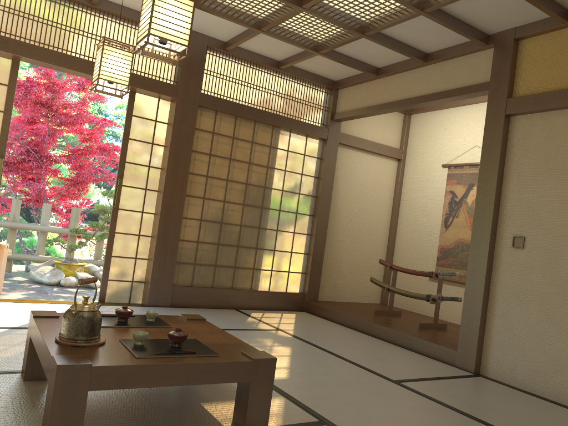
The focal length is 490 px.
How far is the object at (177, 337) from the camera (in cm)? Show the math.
Opposite edges: (167, 335), (188, 335)
Actual size ~ 9.9 cm
Size in pixels = 188 - 167 = 21 px
Depth = focal length * actual size / size in pixels = 490 * 9.9 / 21 = 231.0 cm
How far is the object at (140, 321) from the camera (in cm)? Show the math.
Opposite edges: (101, 324), (170, 324)
Actual size ~ 39.2 cm
Size in pixels = 170 - 101 = 69 px
Depth = focal length * actual size / size in pixels = 490 * 39.2 / 69 = 278.4 cm
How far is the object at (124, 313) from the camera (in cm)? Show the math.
Opposite edges: (115, 312), (133, 312)
Actual size ~ 10.1 cm
Size in pixels = 133 - 115 = 18 px
Depth = focal length * actual size / size in pixels = 490 * 10.1 / 18 = 274.9 cm
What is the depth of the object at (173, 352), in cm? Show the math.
Opposite edges: (154, 354), (196, 351)
Actual size ~ 19.0 cm
Size in pixels = sqrt((196 - 154)**2 + (354 - 351)**2) = 42 px
Depth = focal length * actual size / size in pixels = 490 * 19.0 / 42 = 221.7 cm
